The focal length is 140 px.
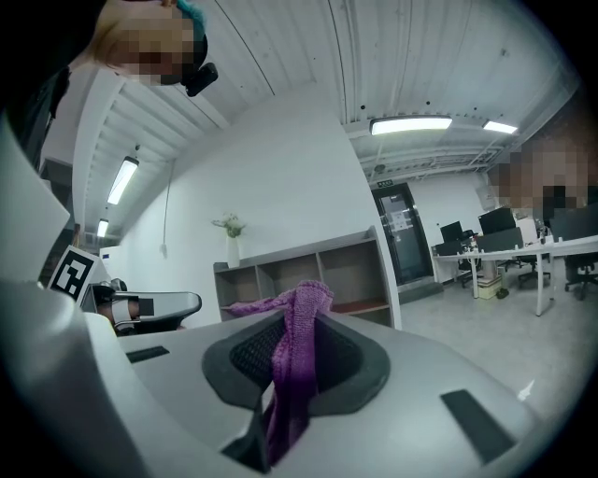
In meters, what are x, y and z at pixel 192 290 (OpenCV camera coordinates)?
(-0.868, 0.420, 0.950)

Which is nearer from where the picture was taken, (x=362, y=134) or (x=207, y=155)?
(x=207, y=155)

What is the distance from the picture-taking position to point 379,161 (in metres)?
2.096

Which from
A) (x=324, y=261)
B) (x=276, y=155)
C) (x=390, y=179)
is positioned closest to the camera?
(x=324, y=261)

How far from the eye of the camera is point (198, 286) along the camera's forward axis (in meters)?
0.934

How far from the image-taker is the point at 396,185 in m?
3.022

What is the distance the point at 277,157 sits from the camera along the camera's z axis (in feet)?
2.856

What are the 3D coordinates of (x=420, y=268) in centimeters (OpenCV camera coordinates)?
(281.2, 67.4, 263.9)

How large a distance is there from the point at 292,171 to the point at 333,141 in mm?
325

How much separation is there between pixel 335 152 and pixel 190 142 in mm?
1818

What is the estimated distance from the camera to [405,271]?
275.2 cm

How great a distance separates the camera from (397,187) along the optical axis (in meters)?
3.009

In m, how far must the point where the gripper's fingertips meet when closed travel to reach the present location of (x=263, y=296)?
0.600

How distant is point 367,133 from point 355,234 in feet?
5.544

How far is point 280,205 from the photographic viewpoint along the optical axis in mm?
808

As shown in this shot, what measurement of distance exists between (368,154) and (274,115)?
1.830 meters

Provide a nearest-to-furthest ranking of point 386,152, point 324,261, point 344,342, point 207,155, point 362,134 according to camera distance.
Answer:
point 344,342 → point 324,261 → point 207,155 → point 362,134 → point 386,152

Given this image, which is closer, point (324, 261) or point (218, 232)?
point (324, 261)

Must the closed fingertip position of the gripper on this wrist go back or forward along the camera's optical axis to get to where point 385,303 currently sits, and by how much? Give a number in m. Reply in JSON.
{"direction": "forward", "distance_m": 0.380}

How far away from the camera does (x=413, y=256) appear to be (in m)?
2.740

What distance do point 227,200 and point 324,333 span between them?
107.6cm

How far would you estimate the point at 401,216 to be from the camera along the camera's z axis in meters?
2.933

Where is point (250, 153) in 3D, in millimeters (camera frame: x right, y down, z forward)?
(-372, -658, 949)

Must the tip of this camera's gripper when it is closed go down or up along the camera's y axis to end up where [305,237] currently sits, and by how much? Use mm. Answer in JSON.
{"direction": "up", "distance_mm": 62}

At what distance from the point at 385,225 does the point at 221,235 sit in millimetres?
3353

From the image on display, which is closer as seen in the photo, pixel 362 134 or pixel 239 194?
pixel 239 194

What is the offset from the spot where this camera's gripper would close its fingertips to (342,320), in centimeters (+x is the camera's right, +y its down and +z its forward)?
(3.5, 0.1, -2.3)
